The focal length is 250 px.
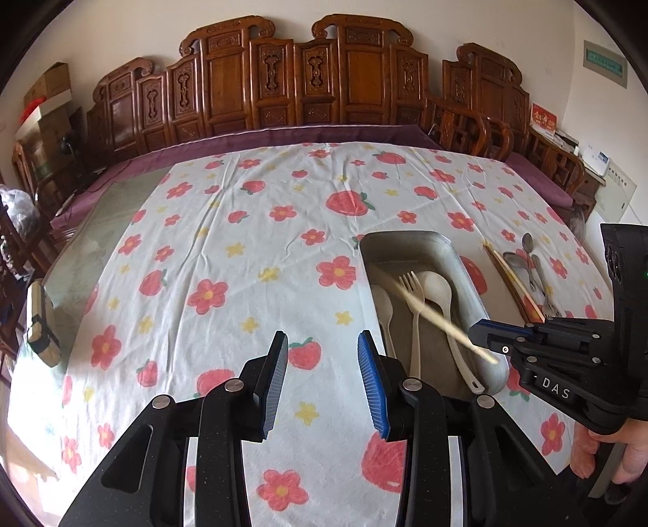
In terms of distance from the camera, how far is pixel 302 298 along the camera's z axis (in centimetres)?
29.4

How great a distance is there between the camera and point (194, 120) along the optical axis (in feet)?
3.286

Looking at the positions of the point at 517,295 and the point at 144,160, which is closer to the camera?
the point at 517,295

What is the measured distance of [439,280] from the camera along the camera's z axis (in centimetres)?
27.7

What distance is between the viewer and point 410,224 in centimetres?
38.6

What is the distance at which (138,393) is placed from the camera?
0.671 feet

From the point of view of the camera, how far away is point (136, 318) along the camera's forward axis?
0.269m

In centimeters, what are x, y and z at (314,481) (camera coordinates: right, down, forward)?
(-0.8, 18.2, 16.6)

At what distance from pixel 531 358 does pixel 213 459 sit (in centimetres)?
16.8

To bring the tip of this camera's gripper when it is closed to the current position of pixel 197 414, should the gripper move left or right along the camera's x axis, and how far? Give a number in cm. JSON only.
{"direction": "left", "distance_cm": 4.3}

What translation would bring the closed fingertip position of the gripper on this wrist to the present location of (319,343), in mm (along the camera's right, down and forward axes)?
(-4, 37, 127)

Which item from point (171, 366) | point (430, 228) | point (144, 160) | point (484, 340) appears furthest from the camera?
point (144, 160)

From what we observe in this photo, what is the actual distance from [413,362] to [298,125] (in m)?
1.223

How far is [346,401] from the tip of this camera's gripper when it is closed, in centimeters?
12.4

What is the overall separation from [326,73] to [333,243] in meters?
1.109

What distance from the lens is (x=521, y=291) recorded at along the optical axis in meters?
0.296

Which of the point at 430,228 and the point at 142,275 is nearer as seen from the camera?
the point at 142,275

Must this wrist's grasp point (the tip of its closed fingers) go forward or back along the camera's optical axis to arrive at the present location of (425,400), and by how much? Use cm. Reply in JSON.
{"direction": "back", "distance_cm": 6.1}

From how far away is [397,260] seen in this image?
0.325 meters

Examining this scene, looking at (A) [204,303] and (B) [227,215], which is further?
(B) [227,215]

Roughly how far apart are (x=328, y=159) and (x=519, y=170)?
99.3 cm

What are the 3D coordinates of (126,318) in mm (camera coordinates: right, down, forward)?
(-279, 59, 267)

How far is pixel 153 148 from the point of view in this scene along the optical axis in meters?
1.046

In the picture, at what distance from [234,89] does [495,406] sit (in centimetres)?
141.3

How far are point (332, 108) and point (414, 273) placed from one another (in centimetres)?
111.0

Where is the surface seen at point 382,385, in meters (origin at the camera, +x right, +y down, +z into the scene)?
(0.021, 0.039, 0.081)

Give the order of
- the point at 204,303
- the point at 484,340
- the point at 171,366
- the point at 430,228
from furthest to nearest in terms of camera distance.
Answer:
the point at 430,228 > the point at 204,303 > the point at 171,366 > the point at 484,340
